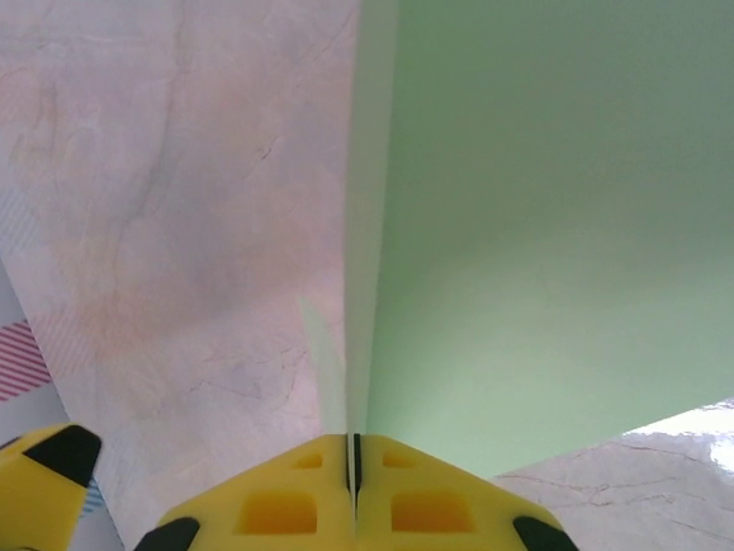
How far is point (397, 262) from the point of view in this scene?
0.619 ft

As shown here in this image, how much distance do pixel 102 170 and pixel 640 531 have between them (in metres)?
0.35

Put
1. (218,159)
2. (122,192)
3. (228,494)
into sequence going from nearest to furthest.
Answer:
(228,494) → (218,159) → (122,192)

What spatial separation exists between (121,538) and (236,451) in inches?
15.64

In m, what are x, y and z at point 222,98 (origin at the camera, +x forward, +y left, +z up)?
(0.231, 0.068, 0.083)

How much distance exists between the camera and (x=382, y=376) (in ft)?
0.68

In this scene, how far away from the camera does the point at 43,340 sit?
0.55 metres

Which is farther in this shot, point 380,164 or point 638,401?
point 380,164

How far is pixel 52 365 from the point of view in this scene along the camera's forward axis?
555 mm

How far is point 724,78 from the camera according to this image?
115 millimetres

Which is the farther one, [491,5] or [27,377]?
[27,377]

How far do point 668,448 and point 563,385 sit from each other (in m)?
0.03

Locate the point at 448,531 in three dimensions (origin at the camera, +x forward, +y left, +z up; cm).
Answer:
(7.2, -1.2, -3.7)

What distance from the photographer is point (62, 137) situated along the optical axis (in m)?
0.36

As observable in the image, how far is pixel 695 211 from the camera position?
0.414 feet

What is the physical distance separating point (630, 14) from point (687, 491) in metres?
0.13

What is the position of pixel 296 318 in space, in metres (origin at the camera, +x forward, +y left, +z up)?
(0.244, 0.035, -0.021)

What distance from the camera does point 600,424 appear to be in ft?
0.53

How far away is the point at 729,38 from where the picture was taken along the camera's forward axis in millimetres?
113

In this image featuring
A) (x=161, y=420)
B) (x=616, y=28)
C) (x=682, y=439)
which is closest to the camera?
(x=616, y=28)

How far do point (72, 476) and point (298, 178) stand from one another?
15.2 cm

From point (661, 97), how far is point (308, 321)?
0.17 metres
